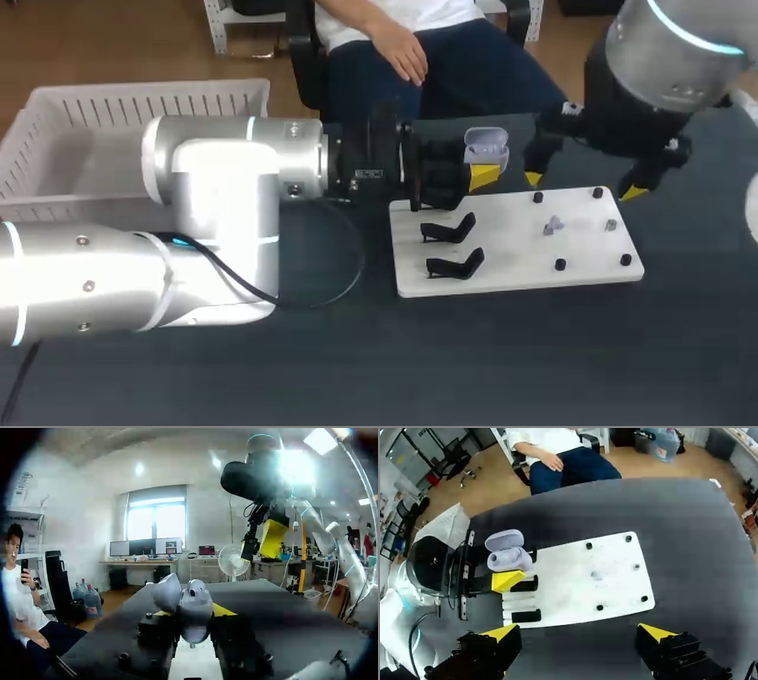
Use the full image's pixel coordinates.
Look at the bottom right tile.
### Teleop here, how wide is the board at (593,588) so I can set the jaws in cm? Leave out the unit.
21.8

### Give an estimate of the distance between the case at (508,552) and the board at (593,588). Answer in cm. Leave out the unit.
17.1

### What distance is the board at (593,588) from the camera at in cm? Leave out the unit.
28.9

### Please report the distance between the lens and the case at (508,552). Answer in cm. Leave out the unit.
16.0

